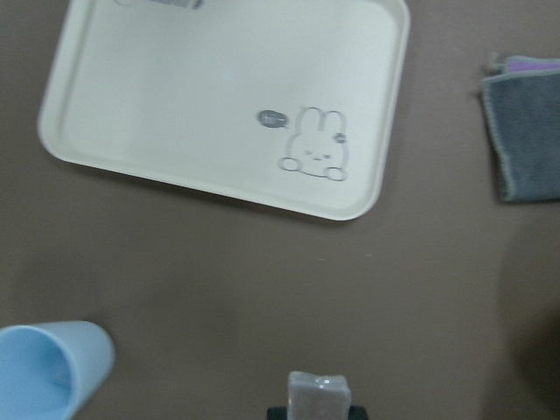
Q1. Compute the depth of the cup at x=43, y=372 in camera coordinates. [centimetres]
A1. 33.5 cm

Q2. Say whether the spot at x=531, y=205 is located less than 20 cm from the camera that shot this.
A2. No

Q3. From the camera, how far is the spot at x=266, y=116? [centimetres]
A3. 36.9 cm

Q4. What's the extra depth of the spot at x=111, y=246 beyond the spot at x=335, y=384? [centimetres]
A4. 21.5 cm

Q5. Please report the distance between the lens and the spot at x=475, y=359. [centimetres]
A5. 34.4 cm

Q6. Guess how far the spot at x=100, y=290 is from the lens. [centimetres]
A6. 35.7 cm

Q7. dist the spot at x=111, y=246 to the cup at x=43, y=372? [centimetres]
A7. 11.5 cm

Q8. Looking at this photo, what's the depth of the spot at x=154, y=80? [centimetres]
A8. 37.4 cm

